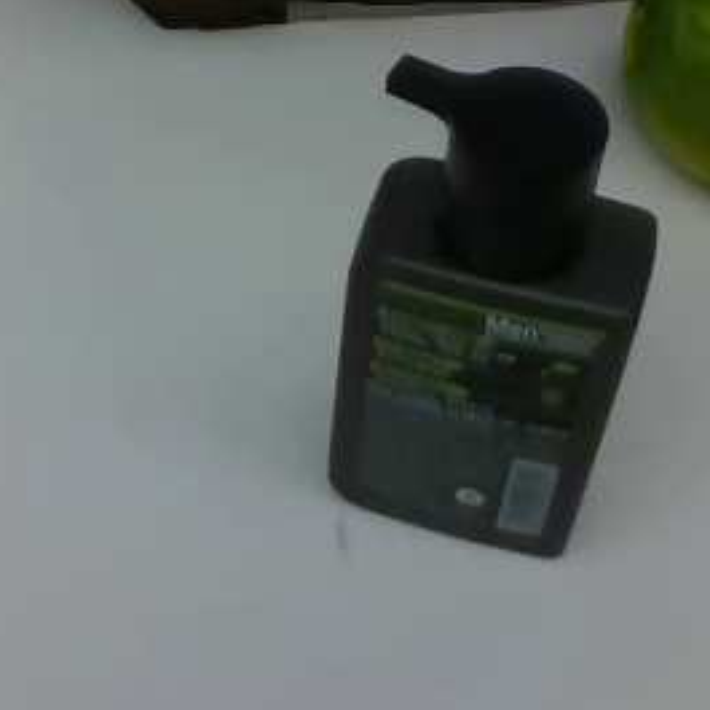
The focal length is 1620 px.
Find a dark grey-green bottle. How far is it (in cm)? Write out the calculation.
Position in the image: (499, 282)
Opposite edges: (352, 274), (633, 331)
Apparent span = √((633 - 352)² + (331 - 274)²) = 287 px
Physical span ≈ 6.1 cm
Depth = focal length × physical span / apparent span = 1620 × 6.1 / 287 = 34.4 cm
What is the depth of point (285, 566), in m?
0.411
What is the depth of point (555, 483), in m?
0.386
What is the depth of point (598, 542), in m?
0.417
